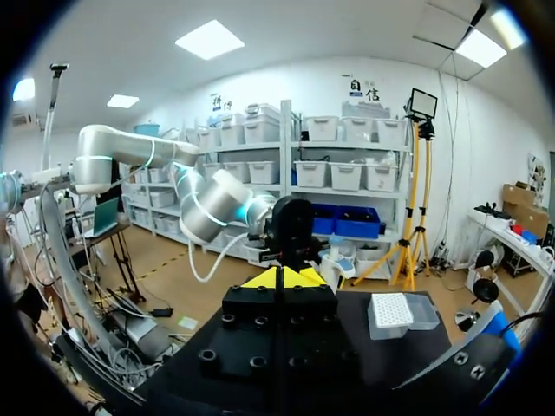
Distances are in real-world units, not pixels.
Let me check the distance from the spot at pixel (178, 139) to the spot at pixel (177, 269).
roughly 1.707 m

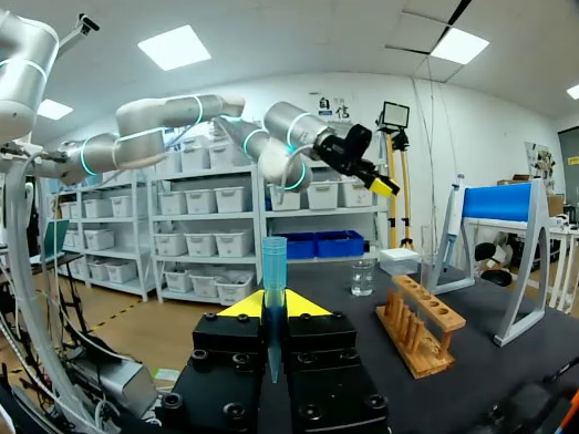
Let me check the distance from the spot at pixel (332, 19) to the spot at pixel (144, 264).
roughly 3.332 m

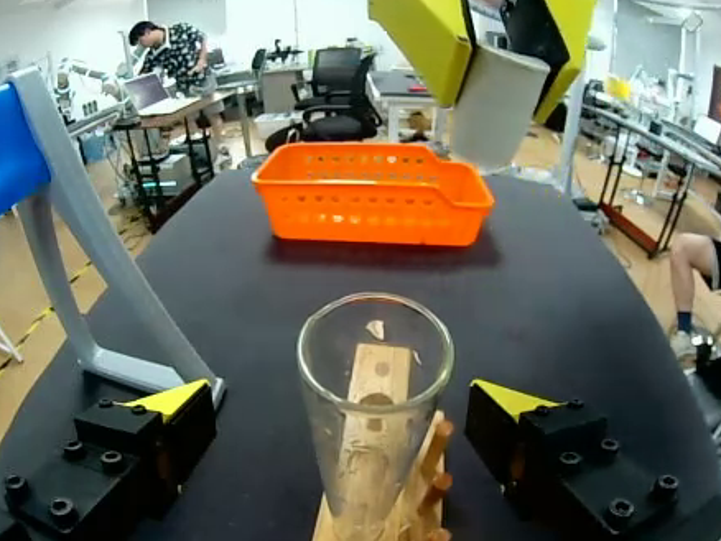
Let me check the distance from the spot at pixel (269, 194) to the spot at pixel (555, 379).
roughly 0.366 m

